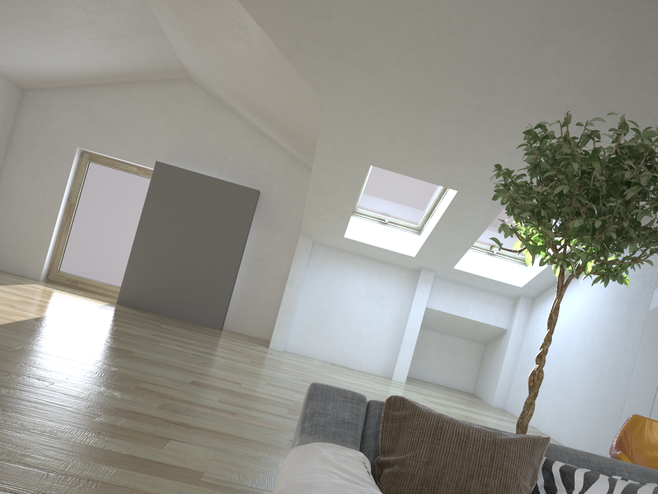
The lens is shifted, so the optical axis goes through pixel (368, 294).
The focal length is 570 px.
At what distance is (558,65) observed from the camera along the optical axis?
4.58 metres

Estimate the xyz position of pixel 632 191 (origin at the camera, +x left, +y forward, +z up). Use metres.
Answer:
(-0.98, 2.11, 0.38)

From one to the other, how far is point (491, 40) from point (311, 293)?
15.6 feet

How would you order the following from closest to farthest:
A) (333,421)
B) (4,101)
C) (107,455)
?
(333,421), (107,455), (4,101)

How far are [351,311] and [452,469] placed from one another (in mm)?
6829

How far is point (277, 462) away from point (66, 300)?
5555 millimetres

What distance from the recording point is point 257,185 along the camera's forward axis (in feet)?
30.0

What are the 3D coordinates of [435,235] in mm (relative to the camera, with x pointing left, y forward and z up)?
(-877, 7480, 768)

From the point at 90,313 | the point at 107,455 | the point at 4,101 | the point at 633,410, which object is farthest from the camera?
the point at 4,101

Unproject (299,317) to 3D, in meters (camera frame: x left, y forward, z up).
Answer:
(1.02, 8.39, -0.34)

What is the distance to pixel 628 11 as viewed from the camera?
13.2 ft

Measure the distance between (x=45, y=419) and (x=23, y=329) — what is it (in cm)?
247

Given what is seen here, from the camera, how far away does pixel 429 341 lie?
945 cm

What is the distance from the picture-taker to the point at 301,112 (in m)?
6.43

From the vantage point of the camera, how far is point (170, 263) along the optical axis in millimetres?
8712

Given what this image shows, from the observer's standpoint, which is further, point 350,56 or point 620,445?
point 350,56

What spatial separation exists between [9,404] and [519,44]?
4238 millimetres

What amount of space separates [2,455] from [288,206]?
23.5ft

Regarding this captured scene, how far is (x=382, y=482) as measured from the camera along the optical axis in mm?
1665

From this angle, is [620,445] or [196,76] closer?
[620,445]

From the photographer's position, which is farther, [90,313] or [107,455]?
[90,313]

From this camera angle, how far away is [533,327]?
8.32 m

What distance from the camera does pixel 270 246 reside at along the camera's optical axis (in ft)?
30.1
